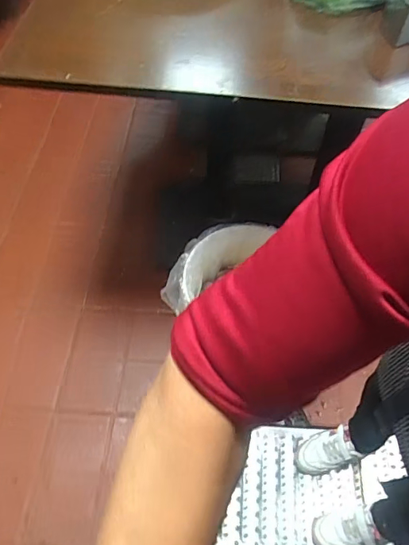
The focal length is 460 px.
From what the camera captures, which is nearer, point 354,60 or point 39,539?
point 354,60

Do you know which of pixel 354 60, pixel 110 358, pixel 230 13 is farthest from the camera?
pixel 110 358

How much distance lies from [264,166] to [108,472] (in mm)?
1152

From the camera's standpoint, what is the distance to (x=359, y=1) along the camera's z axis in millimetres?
902

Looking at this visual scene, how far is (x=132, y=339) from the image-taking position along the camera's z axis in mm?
1312

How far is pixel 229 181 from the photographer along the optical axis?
5.624ft

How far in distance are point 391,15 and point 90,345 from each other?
1.061m

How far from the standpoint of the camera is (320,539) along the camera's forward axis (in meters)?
1.028

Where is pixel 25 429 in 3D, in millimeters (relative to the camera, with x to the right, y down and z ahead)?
(-437, 383, 1182)

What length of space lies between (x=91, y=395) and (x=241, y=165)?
38.26 inches

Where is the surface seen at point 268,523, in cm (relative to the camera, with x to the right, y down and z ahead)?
(14.7, 56.2, 105.1)

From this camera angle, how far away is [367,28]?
929 millimetres

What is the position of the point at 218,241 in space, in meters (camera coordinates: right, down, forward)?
(0.032, -0.071, 1.045)

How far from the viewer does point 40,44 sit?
875 mm

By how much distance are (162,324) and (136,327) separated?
2.82 inches

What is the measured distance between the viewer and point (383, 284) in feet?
0.666

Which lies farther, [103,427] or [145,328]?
[145,328]

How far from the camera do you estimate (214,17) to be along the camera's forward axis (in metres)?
0.978

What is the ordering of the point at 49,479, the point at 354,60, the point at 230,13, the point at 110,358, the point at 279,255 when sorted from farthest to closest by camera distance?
the point at 110,358
the point at 49,479
the point at 230,13
the point at 354,60
the point at 279,255

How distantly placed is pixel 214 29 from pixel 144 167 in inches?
24.16

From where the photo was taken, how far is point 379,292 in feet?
0.673

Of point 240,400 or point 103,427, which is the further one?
point 103,427

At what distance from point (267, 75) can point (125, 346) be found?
2.724ft
